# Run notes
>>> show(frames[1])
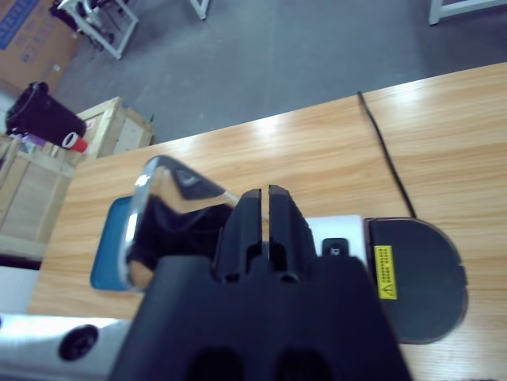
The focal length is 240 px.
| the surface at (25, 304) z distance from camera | 0.690 m |
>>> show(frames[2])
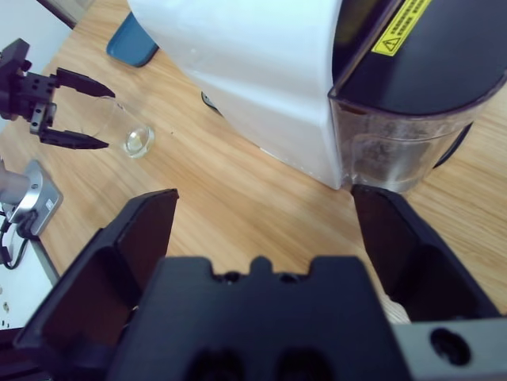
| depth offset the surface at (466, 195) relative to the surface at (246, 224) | -0.082 m |
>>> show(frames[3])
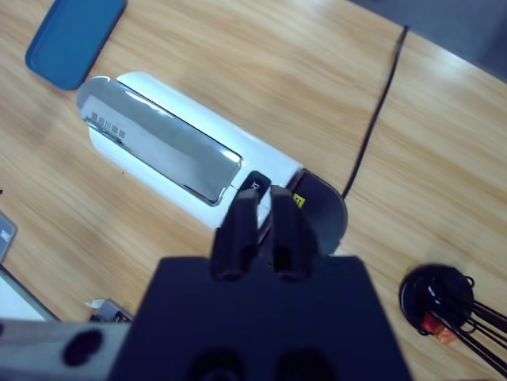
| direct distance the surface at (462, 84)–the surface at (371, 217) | 0.261 m |
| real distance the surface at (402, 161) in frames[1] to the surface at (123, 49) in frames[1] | 3.808 m |
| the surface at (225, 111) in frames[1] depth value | 1.767 m |
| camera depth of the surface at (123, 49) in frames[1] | 3.012 m |
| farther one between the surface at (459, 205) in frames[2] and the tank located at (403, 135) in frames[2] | the surface at (459, 205) in frames[2] |
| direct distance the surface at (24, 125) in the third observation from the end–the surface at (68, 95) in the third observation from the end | 2.937 m |
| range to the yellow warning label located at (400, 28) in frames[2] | 0.124 m |
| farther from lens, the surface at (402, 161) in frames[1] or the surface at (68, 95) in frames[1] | the surface at (68, 95) in frames[1] |
